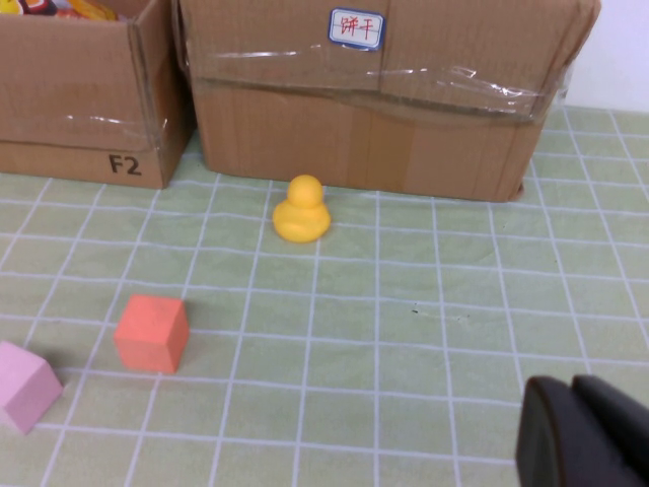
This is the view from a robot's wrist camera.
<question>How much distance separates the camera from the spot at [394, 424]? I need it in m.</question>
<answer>It's 0.395 metres away.</answer>
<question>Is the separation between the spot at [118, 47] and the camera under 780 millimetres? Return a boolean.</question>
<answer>true</answer>
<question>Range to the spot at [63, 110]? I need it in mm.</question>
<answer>Estimated at 487 millimetres.</answer>
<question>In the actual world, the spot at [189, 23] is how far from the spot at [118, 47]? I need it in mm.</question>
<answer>Roughly 54 millimetres.</answer>
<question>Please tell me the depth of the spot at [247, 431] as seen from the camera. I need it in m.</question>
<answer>I'd say 0.387 metres.</answer>
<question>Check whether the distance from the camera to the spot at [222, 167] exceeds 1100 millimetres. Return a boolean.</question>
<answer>false</answer>
